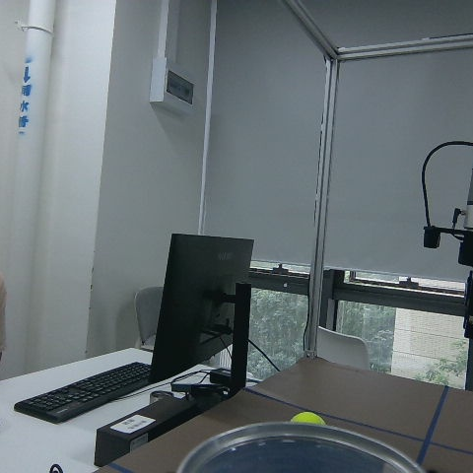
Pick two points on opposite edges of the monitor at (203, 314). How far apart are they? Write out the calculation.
Actual size ≈ 31.1 cm
Opposite edges: (199, 362), (211, 237)
Size in pixels = sqrt((211 - 199)^2 + (362 - 237)^2) = 126 px
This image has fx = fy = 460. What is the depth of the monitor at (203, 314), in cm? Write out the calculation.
Distance from the camera = focal length * actual size / size in pixels = 460 * 31.1 / 126 = 113.5 cm
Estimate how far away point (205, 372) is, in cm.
139.0
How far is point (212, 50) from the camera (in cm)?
292.9
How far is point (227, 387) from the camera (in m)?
1.198
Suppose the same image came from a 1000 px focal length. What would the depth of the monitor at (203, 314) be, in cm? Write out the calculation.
Distance from the camera = focal length * actual size / size in pixels = 1000 * 31.1 / 126 = 246.8 cm
